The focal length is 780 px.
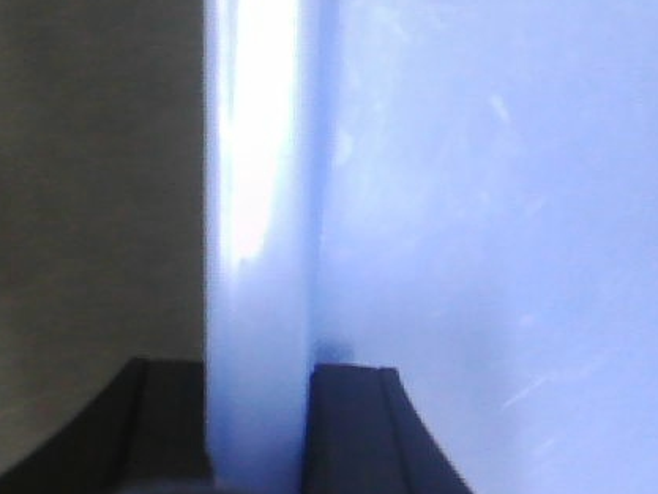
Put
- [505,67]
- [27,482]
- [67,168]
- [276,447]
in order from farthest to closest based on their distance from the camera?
1. [67,168]
2. [505,67]
3. [276,447]
4. [27,482]

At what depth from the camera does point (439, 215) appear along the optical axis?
146mm

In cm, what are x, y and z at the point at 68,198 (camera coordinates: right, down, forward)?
(-9.7, -1.8, 28.3)

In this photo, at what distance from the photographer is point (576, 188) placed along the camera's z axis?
147 mm

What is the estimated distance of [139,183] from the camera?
0.283m

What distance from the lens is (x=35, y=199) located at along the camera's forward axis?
282mm

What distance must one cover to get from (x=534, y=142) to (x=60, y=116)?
19.3 cm

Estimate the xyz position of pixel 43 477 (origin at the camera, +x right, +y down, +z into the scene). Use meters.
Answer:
(-0.029, 0.023, 0.076)

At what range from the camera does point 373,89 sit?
0.456ft

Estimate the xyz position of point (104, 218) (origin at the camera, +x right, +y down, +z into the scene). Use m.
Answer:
(-0.084, -0.011, 0.284)

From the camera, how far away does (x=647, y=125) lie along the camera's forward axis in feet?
0.471

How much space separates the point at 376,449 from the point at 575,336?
2.97 inches

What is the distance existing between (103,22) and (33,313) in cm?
11.1

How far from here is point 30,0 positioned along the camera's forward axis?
0.272m

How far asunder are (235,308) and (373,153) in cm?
5.0

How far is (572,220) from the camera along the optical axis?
148 mm

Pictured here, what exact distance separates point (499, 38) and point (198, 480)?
0.304 feet

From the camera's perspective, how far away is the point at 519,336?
0.508 ft

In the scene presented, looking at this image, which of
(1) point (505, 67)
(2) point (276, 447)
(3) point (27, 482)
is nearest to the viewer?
(3) point (27, 482)

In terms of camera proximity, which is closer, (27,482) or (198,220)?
(27,482)

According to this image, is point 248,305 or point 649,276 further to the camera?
point 649,276

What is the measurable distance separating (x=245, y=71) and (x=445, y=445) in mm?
94

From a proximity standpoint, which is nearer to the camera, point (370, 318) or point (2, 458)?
point (370, 318)
